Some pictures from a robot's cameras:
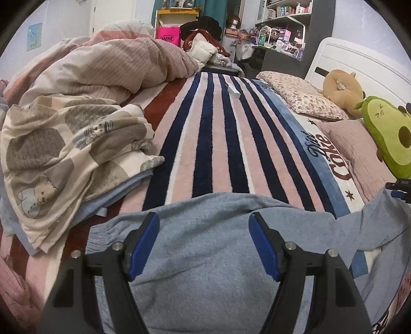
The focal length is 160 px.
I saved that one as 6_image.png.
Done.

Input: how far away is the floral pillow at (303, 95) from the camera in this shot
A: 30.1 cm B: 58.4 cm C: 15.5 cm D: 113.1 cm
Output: B
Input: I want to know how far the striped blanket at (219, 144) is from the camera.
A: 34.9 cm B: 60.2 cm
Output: A
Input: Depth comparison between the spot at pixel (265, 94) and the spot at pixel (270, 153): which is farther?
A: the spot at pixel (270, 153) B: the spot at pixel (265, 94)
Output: B
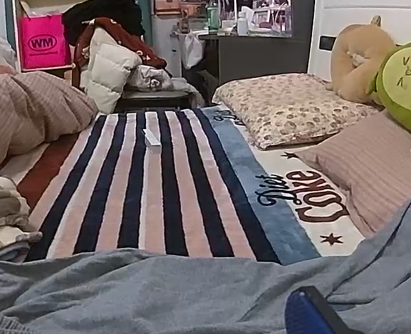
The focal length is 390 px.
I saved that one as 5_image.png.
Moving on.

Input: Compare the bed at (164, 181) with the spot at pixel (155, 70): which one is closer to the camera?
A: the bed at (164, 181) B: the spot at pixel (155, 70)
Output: A
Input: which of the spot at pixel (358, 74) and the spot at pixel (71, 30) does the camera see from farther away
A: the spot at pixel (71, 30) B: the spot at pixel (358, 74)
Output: A
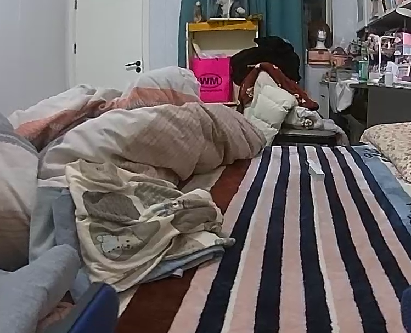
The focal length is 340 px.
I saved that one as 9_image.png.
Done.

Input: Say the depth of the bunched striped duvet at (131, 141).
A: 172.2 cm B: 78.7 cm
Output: B
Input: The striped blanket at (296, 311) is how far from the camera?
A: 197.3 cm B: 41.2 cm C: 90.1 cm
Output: B
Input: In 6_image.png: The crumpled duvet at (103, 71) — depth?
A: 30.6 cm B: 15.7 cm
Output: A
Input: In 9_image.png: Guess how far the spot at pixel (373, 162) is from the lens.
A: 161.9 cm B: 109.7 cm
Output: B
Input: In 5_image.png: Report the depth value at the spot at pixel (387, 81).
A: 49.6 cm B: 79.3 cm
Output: B
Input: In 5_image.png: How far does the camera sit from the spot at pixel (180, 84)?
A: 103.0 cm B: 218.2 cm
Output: B
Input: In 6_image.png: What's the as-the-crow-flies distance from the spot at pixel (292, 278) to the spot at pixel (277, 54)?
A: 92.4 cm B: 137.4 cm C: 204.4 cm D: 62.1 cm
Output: B
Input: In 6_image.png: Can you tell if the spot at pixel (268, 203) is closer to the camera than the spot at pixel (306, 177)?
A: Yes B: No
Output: A
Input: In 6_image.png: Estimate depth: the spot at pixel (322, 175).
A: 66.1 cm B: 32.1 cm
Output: B
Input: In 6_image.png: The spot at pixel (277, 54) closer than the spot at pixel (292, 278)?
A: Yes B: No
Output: B
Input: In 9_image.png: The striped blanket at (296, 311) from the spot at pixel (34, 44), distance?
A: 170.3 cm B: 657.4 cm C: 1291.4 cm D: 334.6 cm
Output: D
